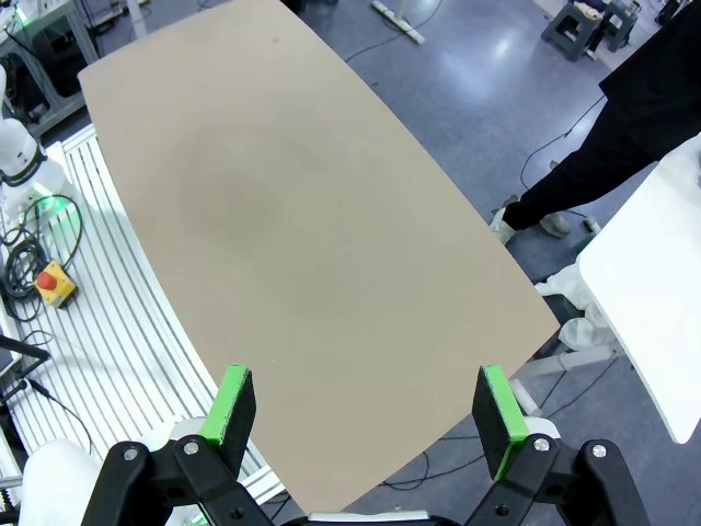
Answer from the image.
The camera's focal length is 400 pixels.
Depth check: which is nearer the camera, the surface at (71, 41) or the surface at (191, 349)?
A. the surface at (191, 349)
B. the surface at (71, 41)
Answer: A
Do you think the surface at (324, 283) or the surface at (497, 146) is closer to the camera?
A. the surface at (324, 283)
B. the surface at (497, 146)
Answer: A
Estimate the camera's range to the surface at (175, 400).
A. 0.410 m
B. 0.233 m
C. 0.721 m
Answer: C
